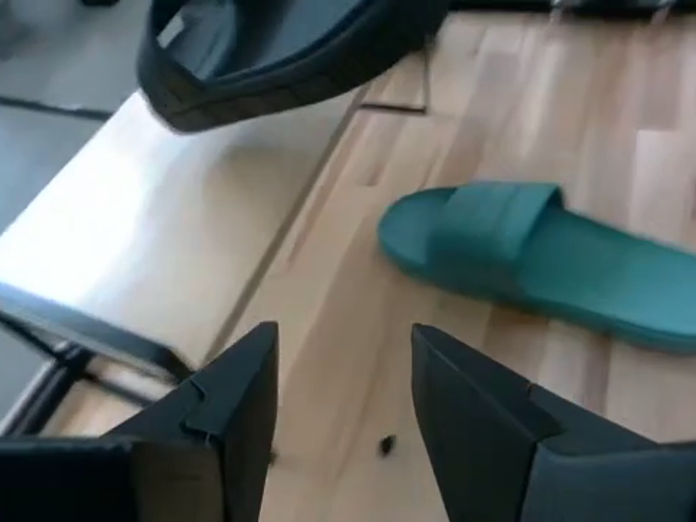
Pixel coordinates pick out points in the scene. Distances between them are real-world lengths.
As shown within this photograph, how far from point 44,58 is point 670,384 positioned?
10.936 ft

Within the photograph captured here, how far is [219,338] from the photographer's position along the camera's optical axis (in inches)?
9.61

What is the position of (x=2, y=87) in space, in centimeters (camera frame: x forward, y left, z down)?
(253.1, 199.3, -100.1)

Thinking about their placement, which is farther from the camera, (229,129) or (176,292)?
(229,129)

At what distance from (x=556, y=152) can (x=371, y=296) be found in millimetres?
242

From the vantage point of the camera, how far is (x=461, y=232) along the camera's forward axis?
1.254 ft

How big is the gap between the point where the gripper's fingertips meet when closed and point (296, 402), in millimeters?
283

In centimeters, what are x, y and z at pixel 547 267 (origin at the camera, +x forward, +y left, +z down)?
(38.0, -15.5, 0.5)

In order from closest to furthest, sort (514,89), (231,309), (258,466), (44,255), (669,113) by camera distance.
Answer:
1. (258,466)
2. (231,309)
3. (44,255)
4. (669,113)
5. (514,89)

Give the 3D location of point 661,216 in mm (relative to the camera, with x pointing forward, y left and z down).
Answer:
(426, -269, -38)

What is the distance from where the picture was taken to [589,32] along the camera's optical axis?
589 millimetres

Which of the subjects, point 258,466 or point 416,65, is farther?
point 416,65

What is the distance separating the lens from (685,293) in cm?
35.7

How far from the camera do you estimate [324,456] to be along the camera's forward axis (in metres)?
0.348

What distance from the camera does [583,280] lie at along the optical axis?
37.2 centimetres

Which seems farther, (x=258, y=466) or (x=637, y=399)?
(x=637, y=399)

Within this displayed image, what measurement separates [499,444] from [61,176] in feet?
1.240

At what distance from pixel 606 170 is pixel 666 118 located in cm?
9.6

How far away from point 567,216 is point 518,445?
37.5cm

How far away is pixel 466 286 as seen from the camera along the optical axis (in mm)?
398

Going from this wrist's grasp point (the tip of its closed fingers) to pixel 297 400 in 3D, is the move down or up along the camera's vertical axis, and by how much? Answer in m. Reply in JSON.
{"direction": "down", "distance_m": 0.092}

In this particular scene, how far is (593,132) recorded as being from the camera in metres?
0.494

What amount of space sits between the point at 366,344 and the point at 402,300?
0.050 meters

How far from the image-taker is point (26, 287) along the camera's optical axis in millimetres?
281

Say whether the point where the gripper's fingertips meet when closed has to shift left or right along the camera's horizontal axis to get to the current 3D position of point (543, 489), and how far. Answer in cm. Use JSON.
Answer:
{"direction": "right", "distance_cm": 2.3}

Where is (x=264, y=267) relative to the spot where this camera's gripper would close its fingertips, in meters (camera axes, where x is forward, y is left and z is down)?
(0.162, 0.050, -0.016)

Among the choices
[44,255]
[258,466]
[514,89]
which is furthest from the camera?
[514,89]
